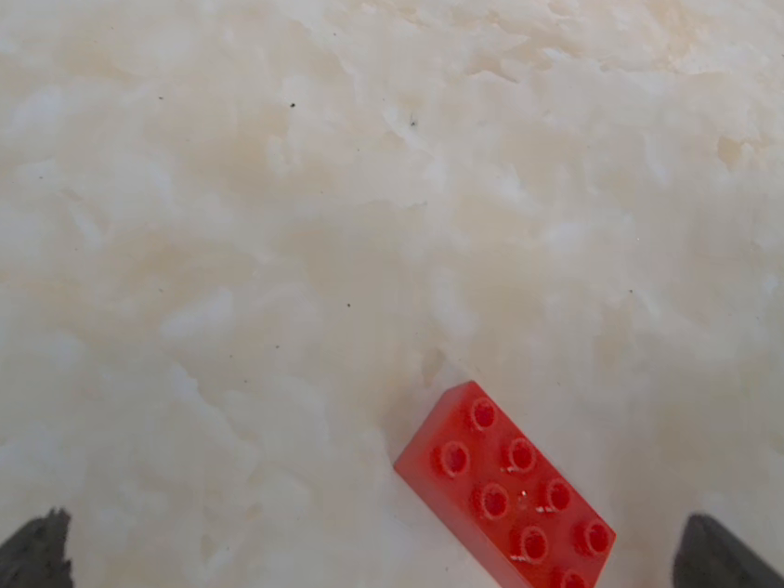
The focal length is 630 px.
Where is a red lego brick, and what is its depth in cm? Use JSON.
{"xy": [503, 500], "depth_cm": 18.1}
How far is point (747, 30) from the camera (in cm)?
37.0
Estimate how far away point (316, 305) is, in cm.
20.8
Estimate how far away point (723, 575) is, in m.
0.08
